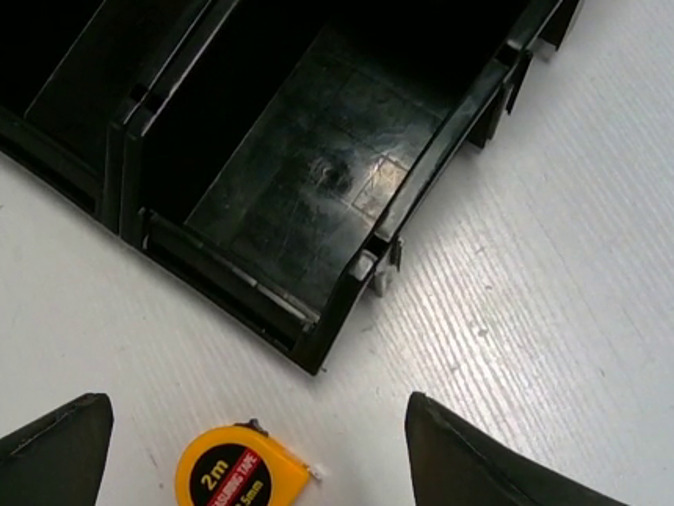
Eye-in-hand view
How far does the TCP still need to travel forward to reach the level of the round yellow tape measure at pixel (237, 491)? In the pointing direction, the distance still to close between the jaws and the round yellow tape measure at pixel (237, 491) is 46 mm.
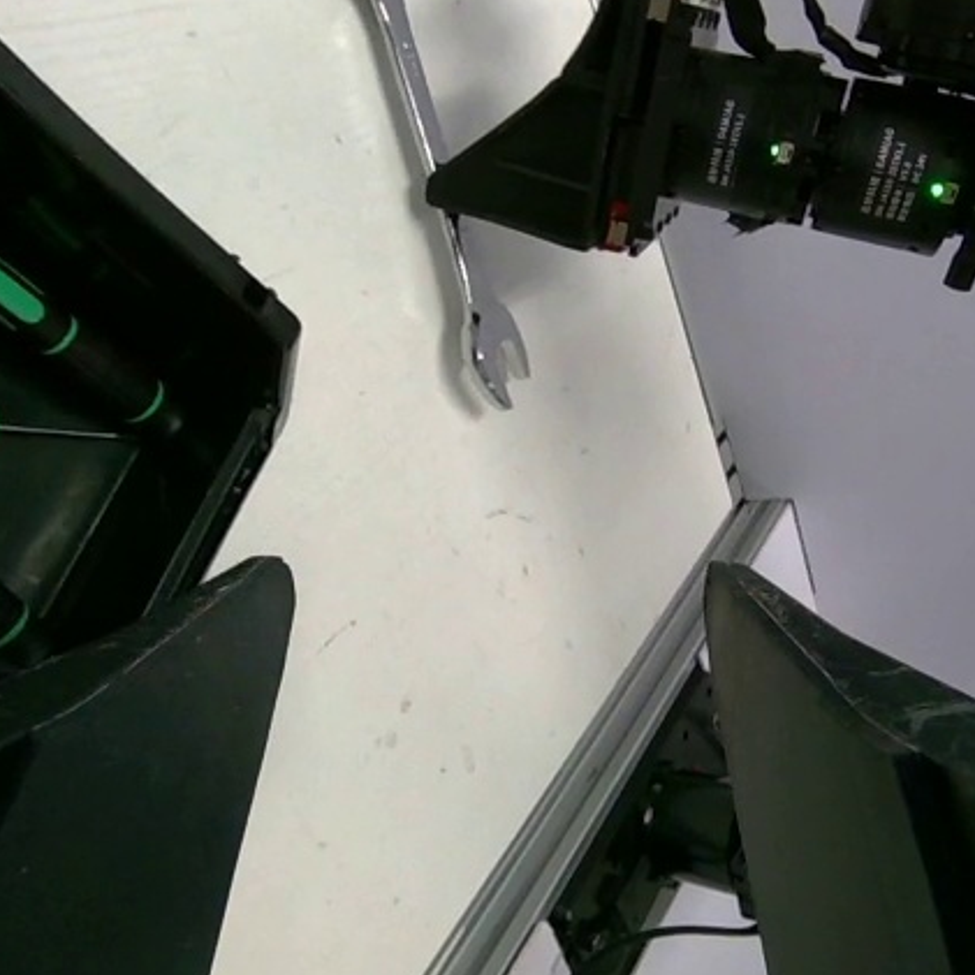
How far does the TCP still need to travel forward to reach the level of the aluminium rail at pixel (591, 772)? In the pointing direction, the distance still to close between the jaws and the aluminium rail at pixel (591, 772) is 109 mm.
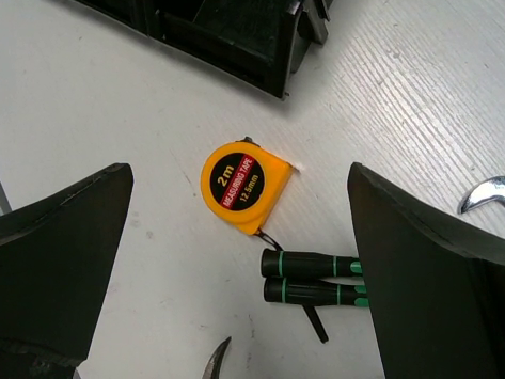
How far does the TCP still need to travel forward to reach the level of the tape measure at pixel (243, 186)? In the pointing direction, the distance still to close between the jaws and the tape measure at pixel (243, 186) is 69 mm.
